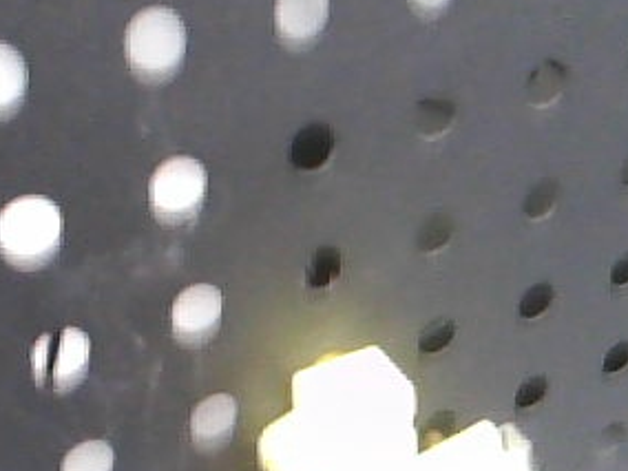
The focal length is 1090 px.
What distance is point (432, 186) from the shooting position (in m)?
0.141

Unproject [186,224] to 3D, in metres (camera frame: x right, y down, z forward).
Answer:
(-0.015, -0.001, 0.129)

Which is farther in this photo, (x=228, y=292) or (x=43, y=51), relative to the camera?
(x=228, y=292)

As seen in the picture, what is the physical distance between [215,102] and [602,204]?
0.062 metres

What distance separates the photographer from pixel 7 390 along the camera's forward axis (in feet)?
0.417

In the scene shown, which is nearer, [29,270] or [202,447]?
[29,270]

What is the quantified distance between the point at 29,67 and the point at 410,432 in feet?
0.224

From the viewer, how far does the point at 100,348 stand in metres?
0.130

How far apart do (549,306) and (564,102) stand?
1.26 inches

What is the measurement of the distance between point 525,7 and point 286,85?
3.2 centimetres

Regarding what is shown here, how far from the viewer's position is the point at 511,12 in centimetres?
13.4

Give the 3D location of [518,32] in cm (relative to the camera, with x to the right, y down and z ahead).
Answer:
(2.5, -2.5, 13.6)

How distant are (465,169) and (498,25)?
0.062 feet

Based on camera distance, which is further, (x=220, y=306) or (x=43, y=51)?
(x=220, y=306)

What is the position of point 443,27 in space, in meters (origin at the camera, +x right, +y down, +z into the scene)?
(0.015, -0.025, 0.131)

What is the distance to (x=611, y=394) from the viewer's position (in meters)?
0.174

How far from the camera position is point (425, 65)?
0.435 feet

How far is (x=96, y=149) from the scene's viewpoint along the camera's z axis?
0.120 metres

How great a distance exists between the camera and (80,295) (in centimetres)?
12.6

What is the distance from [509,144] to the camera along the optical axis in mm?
143

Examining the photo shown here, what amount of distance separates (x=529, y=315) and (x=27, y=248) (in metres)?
0.074
